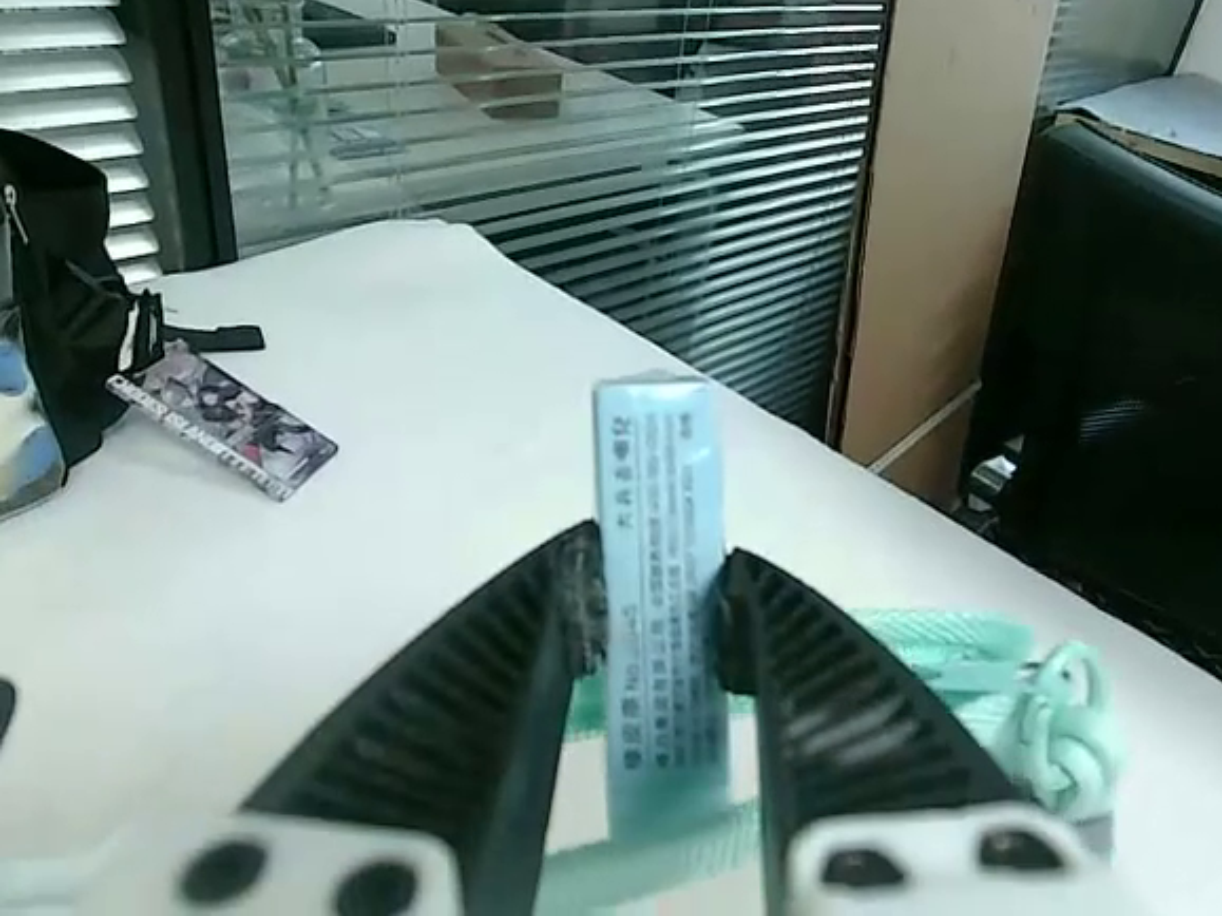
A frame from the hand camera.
<question>Give me the longest visible dimension of the printed card at (224, 423). Roughly is fine.</question>
<answer>9 cm.</answer>
<question>What depth would a depth sensor at the camera report for the printed card at (224, 423)? Roughly is fine.</question>
<answer>47 cm.</answer>
<question>how far away is the black bag at (53, 323) from the camera in this shot
Roughly is fine.</question>
<answer>41 cm.</answer>
